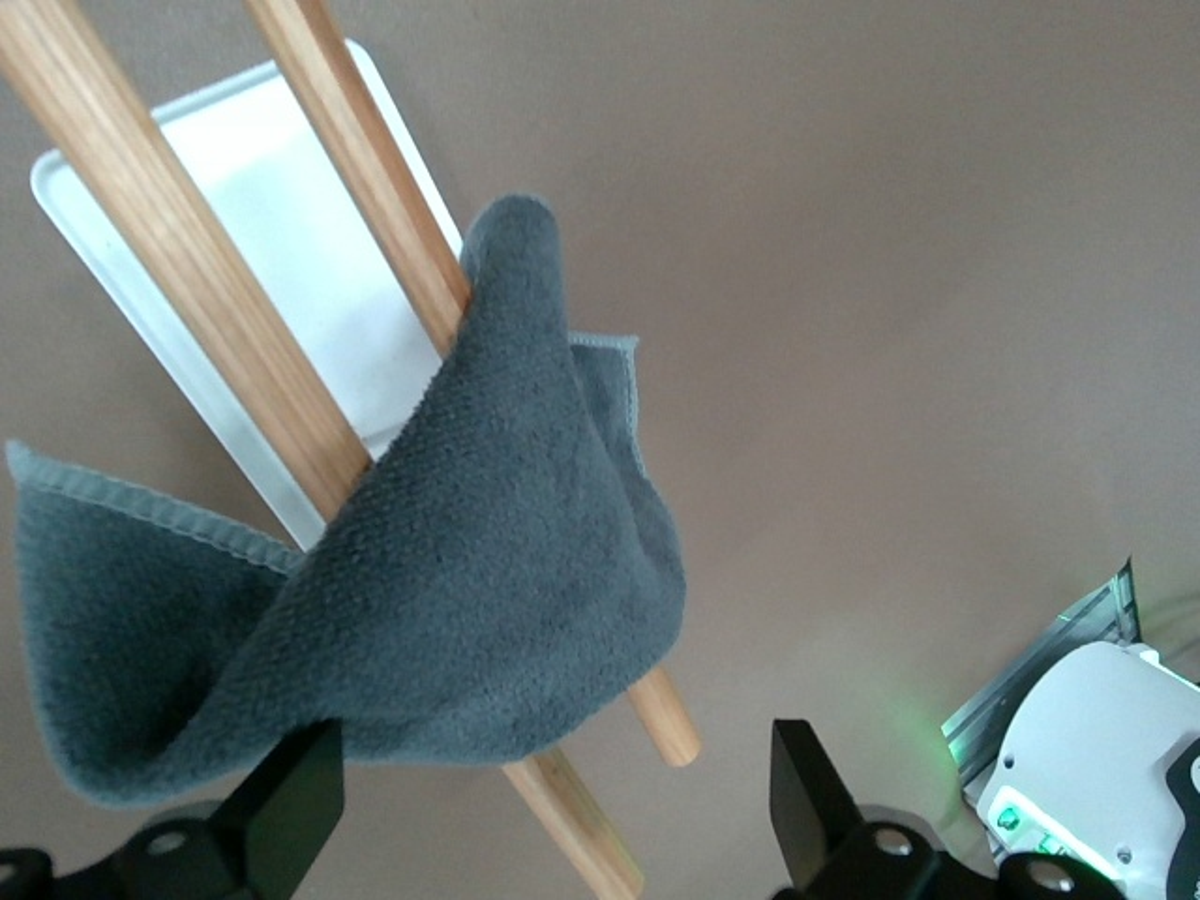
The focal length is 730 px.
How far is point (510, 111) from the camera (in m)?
0.259
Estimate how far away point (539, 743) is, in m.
0.179
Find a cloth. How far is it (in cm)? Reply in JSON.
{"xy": [432, 619], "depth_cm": 14.7}
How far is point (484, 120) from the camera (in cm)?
25.7
